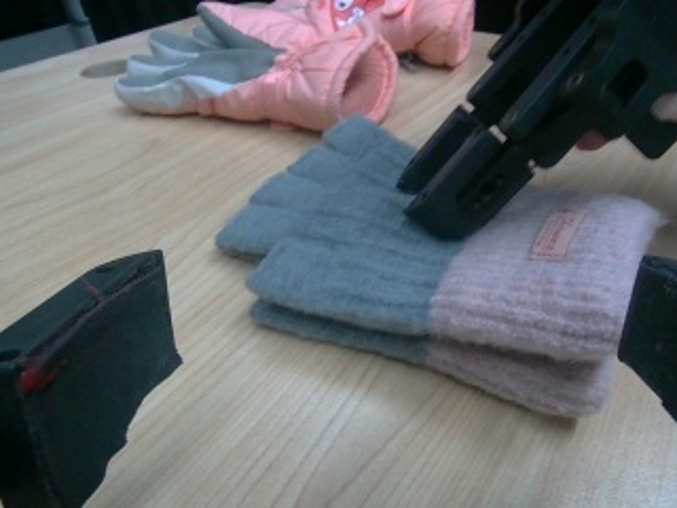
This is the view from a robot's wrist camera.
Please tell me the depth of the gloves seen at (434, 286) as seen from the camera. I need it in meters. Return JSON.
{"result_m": 0.147}
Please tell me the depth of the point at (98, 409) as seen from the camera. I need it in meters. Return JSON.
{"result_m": 0.072}
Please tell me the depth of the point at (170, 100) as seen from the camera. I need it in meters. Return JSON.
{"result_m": 0.310}
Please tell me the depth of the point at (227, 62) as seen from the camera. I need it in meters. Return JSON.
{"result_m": 0.302}
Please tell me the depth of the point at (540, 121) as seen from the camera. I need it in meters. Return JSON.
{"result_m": 0.129}
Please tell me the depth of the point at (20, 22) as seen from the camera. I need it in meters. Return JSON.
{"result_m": 1.352}
